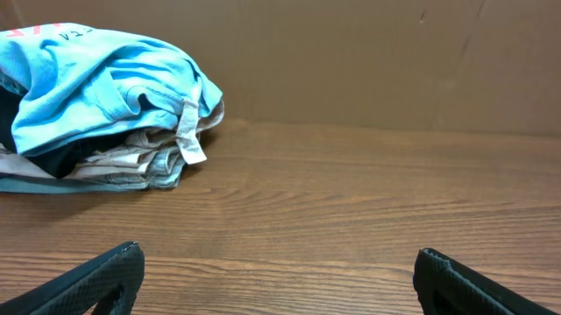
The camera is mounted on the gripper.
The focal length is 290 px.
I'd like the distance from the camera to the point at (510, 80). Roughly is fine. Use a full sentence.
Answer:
The point at (510, 80) has a depth from the camera of 0.58 m.
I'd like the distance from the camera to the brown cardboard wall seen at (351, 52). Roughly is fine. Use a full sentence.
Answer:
The brown cardboard wall seen at (351, 52) has a depth from the camera of 0.54 m.
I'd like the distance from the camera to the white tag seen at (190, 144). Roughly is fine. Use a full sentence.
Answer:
The white tag seen at (190, 144) has a depth from the camera of 0.42 m.
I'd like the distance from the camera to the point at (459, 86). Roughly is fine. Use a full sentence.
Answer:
The point at (459, 86) has a depth from the camera of 0.58 m.
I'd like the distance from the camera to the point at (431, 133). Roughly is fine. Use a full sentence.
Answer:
The point at (431, 133) has a depth from the camera of 0.62 m.
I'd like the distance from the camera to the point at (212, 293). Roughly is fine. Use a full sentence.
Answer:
The point at (212, 293) has a depth from the camera of 0.27 m.
